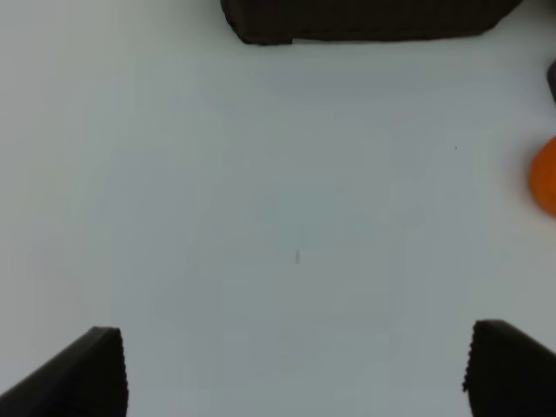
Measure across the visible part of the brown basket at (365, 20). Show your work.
Physical size ≈ 23.5 cm
Opposite edges: (228, 23), (497, 23)
Size in the image = 497 − 228 = 269 px
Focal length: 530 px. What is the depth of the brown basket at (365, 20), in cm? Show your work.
Distance = focal length × physical size / size in the image = 530 × 23.5 / 269 = 46.3 cm
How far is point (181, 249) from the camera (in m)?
0.411
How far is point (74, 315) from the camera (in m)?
0.390
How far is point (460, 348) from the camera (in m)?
0.401
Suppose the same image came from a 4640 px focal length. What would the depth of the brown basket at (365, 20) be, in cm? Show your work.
Distance = focal length × physical size / size in the image = 4640 × 23.5 / 269 = 405.4 cm
